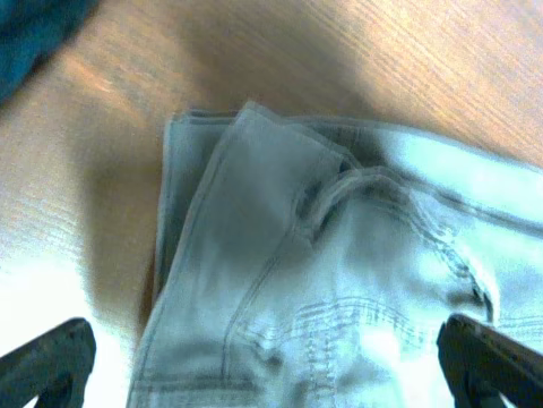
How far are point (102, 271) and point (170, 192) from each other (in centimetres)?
4.6

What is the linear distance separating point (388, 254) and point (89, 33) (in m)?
0.191

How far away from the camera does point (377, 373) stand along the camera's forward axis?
210mm

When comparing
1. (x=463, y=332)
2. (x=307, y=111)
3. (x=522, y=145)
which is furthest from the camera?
(x=522, y=145)

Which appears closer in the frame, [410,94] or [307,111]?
[307,111]

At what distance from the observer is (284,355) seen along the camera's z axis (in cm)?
18.9

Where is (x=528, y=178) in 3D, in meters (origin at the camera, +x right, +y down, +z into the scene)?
(0.183, -0.018, 0.261)

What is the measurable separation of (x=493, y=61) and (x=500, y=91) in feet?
0.068

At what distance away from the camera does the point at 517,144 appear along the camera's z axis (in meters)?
0.259

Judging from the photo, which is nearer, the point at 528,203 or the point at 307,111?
the point at 307,111

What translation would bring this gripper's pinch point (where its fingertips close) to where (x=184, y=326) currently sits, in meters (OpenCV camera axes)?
(-0.039, 0.024, 0.076)

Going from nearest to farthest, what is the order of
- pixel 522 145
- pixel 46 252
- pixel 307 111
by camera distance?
pixel 46 252 < pixel 307 111 < pixel 522 145

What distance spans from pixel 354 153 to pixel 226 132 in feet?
0.246

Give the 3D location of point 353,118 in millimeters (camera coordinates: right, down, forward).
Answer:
(47, -49, 211)

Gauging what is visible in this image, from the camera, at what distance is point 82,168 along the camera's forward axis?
161 mm

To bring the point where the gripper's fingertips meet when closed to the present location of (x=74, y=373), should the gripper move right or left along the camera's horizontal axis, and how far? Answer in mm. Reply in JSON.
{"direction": "left", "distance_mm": 46}

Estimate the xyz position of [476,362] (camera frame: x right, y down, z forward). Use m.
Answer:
(0.045, 0.034, 0.079)

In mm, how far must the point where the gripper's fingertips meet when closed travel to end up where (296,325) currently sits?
101

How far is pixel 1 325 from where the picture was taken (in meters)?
0.148

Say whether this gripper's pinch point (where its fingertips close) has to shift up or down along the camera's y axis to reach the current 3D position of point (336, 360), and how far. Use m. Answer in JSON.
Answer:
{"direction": "down", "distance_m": 0.051}

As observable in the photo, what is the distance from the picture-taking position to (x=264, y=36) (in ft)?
0.634

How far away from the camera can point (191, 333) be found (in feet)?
0.566

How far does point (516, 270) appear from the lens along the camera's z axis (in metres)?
0.253

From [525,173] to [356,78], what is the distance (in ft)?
0.484

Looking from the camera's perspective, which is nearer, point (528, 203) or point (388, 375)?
point (388, 375)

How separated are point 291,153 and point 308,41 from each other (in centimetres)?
6.4

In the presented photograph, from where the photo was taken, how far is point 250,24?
0.191 meters
